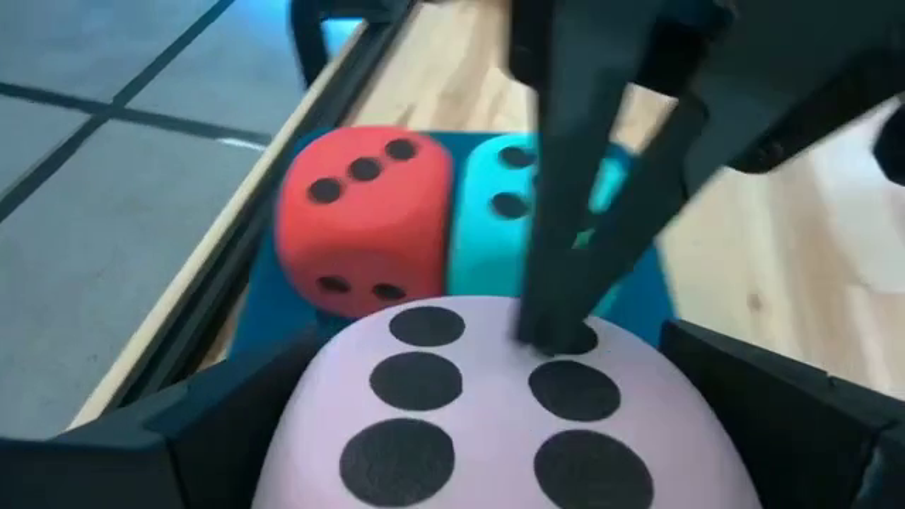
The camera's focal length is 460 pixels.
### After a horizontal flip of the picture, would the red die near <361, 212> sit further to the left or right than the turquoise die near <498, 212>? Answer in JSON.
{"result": "right"}

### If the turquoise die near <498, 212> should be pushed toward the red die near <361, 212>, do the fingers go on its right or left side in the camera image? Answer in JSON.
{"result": "right"}

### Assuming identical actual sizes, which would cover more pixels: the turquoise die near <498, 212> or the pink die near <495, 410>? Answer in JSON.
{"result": "the pink die"}

